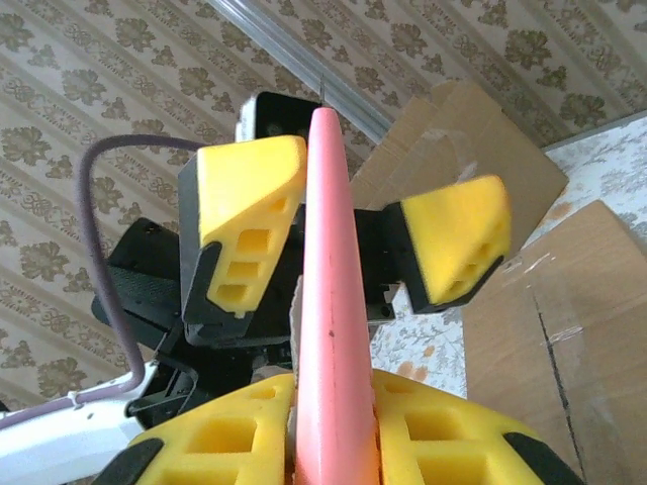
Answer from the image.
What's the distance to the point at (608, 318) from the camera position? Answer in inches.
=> About 8.9 inches
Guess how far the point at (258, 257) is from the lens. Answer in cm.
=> About 12.5 centimetres
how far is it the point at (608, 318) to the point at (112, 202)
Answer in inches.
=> About 28.9 inches
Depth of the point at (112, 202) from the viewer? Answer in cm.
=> About 70.3 centimetres
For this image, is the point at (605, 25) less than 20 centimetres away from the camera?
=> No
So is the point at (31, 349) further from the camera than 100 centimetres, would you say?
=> No
